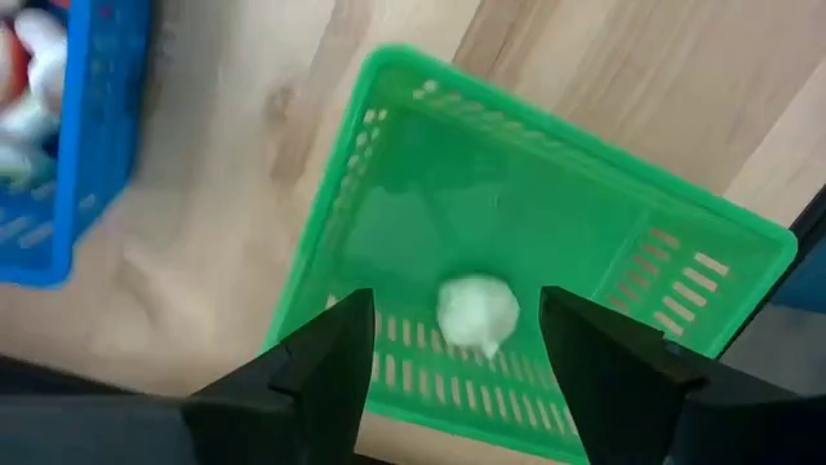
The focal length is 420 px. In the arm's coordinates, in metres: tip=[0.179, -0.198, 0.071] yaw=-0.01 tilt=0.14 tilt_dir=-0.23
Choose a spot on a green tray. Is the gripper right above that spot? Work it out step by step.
Green tray: pixel (386, 168)
Where the gripper would land: (416, 216)
Offset right in the image ≈ -0.011 m
Offset up in the image ≈ 0.022 m
Image right, in the arm's axes = (cos(yaw), sin(yaw)) = (cos(-0.01), sin(-0.01)) = (1.000, -0.010)
Image up, in the arm's axes = (-sin(yaw), cos(yaw)) = (0.010, 1.000)
Move = offset right × image right + offset up × image up = -0.011 × (1.000, -0.010) + 0.022 × (0.010, 1.000) = (-0.011, 0.022) m
Target = tip + move = (0.179, -0.198) + (-0.011, 0.022) = (0.168, -0.176) m
Distance to move = √((-0.011)² + 0.022²) = 0.025 m
Lined up (within 0.02 m)? 0.025 ≥ 0.02, so no
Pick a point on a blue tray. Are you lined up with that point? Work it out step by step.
Blue tray: pixel (78, 168)
Where the gripper would land: (416, 216)
Offset right in the image ≈ -0.095 m
Offset up in the image ≈ 0.036 m
Image right, in the arm's axes = (cos(yaw), sin(yaw)) = (cos(-0.01), sin(-0.01)) = (1.000, -0.010)
Image up, in the arm's axes = (-sin(yaw), cos(yaw)) = (0.010, 1.000)
Move = offset right × image right + offset up × image up = -0.095 × (1.000, -0.010) + 0.036 × (0.010, 1.000) = (-0.095, 0.037) m
Target = tip + move = (0.179, -0.198) + (-0.095, 0.037) = (0.084, -0.161) m
Distance to move = √((-0.095)² + 0.037²) = 0.102 m
Lined up (within 0.02 m)? 0.102 ≥ 0.02, so no
